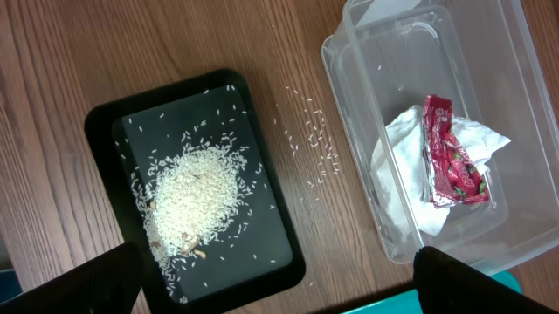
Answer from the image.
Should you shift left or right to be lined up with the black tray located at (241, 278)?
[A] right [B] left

[B]

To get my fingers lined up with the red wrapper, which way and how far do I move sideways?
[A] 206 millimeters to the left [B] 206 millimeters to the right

[B]

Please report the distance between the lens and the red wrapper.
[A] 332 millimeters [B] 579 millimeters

[A]

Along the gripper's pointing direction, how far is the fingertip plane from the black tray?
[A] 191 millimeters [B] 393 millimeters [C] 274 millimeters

[A]

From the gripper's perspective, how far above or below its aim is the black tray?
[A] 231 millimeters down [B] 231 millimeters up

[A]

